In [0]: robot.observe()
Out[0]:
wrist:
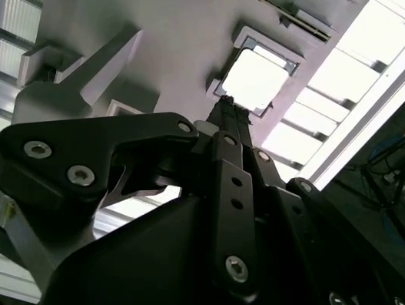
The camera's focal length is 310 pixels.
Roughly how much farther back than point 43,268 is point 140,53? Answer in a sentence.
From the viewpoint, point 140,53 is farther than point 43,268 by approximately 18.4 cm.

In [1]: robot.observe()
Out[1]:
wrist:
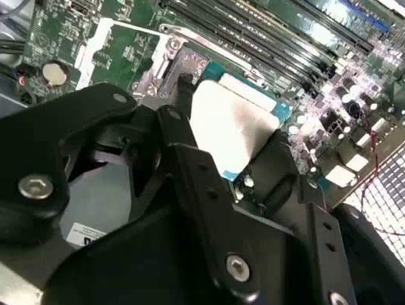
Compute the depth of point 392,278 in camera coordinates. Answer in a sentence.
The camera sees point 392,278 at a depth of 8.7 cm.

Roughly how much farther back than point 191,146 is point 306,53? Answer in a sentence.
The distance from the camera to point 306,53 minus the distance to point 191,146 comes out to 20.7 cm.

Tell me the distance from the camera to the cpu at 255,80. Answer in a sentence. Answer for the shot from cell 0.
The camera is separated from the cpu at 255,80 by 24.2 cm.

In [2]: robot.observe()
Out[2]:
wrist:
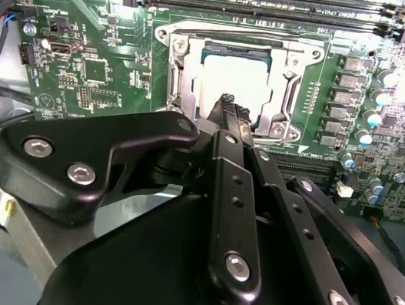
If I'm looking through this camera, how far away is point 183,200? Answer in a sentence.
The estimated depth of point 183,200 from the camera is 8.7 cm.

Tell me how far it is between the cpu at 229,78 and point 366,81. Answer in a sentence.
The cpu at 229,78 and point 366,81 sit about 8.5 cm from each other.

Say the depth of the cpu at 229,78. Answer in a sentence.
The cpu at 229,78 is at a depth of 18.7 cm.

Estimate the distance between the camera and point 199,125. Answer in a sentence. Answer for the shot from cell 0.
The distance between the camera and point 199,125 comes out to 13.4 cm.

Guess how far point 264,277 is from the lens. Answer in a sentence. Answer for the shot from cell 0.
Seen from the camera, point 264,277 lies at a depth of 7.3 cm.

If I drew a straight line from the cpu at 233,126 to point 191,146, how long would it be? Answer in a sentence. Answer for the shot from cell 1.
distance from the cpu at 233,126 to point 191,146 is roughly 5.1 cm

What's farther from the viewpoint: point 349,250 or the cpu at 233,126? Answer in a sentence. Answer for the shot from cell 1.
Of point 349,250 and the cpu at 233,126, the more distant from the viewpoint is the cpu at 233,126.

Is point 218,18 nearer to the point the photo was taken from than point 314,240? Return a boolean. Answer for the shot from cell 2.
False

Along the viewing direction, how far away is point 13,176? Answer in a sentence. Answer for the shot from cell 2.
The estimated depth of point 13,176 from the camera is 6.9 cm.

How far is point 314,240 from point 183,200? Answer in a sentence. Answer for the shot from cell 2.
Taking depth into account, point 314,240 and point 183,200 are 3.7 cm apart.

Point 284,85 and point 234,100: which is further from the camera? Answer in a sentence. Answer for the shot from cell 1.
Between point 284,85 and point 234,100, the one lying at greater depth is point 284,85.

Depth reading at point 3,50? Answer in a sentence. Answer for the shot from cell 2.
Along the camera's viewing axis, point 3,50 is 21.9 cm out.

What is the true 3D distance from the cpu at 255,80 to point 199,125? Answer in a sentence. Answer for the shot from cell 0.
The estimated distance from point 199,125 to the cpu at 255,80 is 12.5 cm.

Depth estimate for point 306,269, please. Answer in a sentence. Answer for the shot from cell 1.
The image puts point 306,269 at a depth of 7.7 cm.

